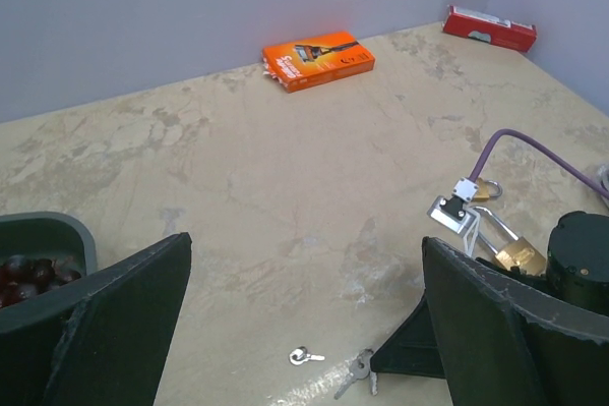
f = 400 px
Which way, right or left in the camera view, would the small key located at (359, 368) need to slide to close the horizontal gap with the larger padlock located at (520, 254)? Answer in JSON.
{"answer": "right"}
If the larger padlock located at (520, 254) tows the small key located at (359, 368) behind it, which way is the pair heading in the image, left or right? Answer in JSON.
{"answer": "right"}
Someone directly in front of the camera, looking back at it, wants to face the dark tray located at (37, 234). Should they turn right or left? Answer in JSON.
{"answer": "right"}
Does hugging the right side of the frame give more or less clearance from the dark tray located at (37, 234) than hugging the left side? Answer in JSON.
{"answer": "more"}
